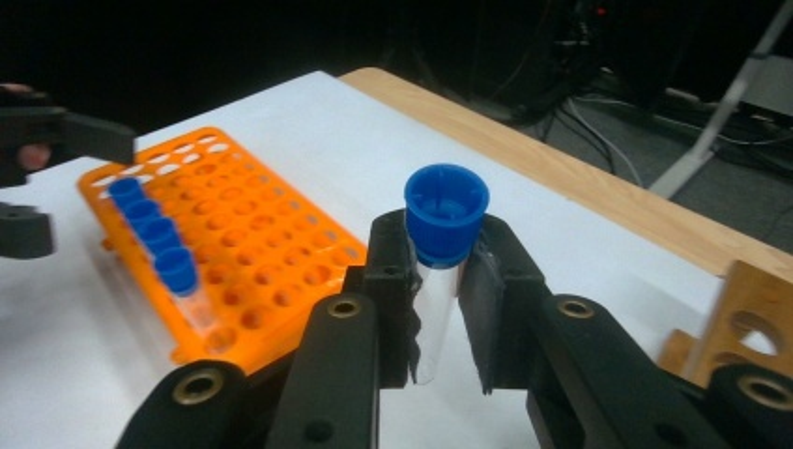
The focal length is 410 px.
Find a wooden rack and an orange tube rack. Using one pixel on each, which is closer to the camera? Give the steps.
Wooden rack: pixel (747, 328), depth ~ 18.8 cm
Orange tube rack: pixel (244, 244), depth ~ 27.8 cm
Depths: 18.8 < 27.8
Closer to the camera: wooden rack
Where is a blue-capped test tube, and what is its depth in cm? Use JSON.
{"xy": [440, 272], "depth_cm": 7.9}
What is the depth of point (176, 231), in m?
0.188
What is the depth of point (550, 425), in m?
0.063
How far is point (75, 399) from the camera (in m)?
0.251
